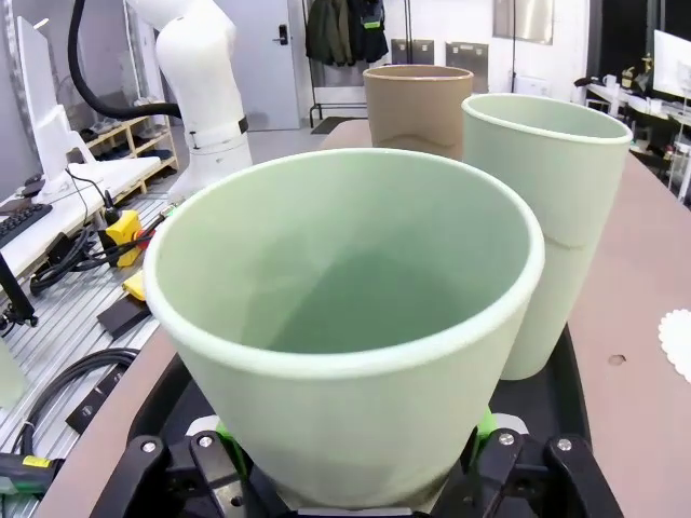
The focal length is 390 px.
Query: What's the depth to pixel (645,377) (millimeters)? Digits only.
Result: 213
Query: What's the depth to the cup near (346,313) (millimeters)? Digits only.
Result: 134
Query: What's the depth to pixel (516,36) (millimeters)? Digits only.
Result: 3002
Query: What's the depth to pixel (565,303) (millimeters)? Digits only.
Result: 187
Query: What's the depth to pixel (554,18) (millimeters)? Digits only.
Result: 2800
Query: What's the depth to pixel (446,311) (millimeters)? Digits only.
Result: 115
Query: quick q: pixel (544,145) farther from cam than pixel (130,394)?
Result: No.
